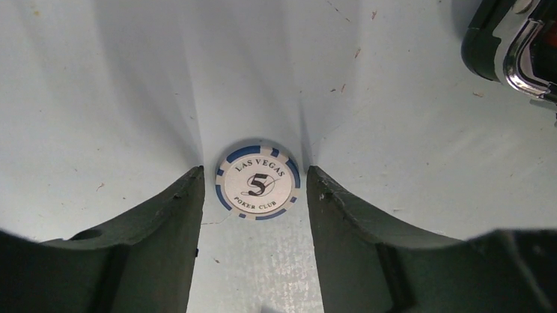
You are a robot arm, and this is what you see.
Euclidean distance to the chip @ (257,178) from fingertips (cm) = 0.2
